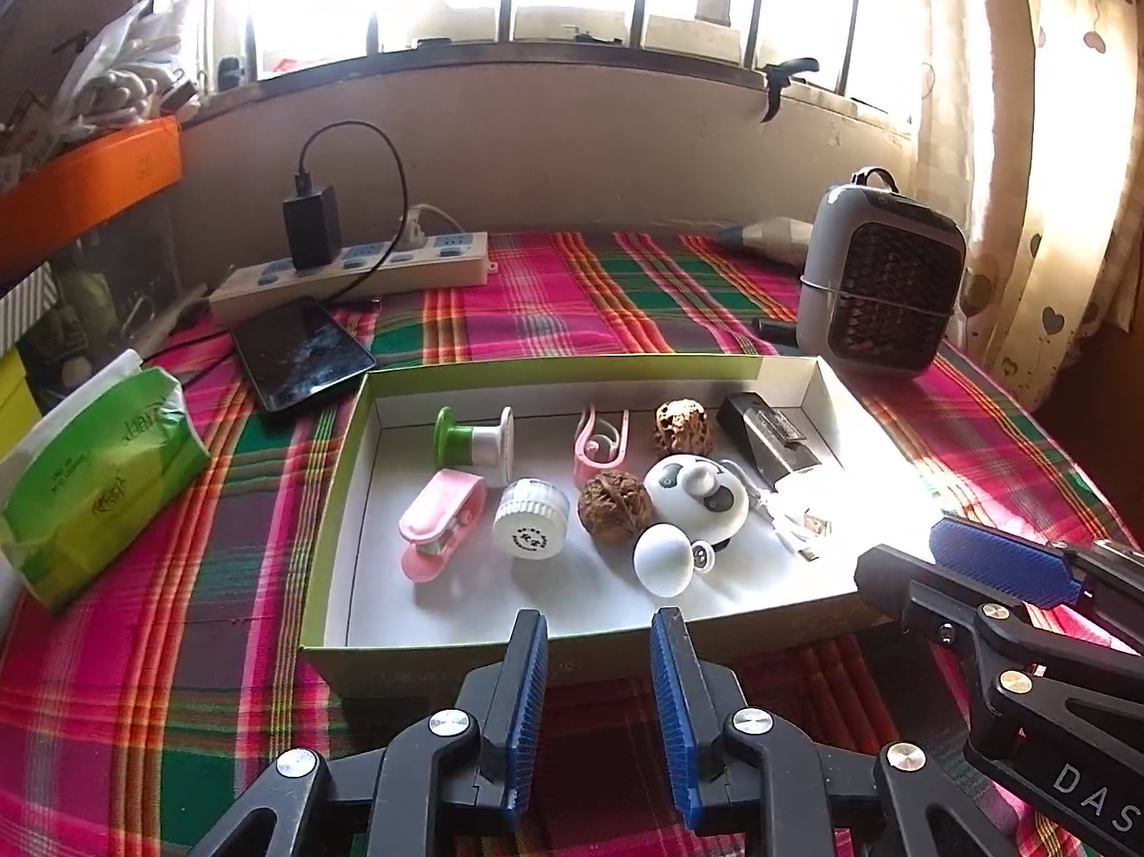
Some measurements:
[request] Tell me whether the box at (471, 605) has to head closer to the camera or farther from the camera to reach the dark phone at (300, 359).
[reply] farther
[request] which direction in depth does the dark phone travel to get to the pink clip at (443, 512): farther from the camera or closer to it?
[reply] closer
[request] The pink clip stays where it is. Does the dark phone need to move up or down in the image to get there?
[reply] down
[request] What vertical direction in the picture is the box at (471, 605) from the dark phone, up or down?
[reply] down
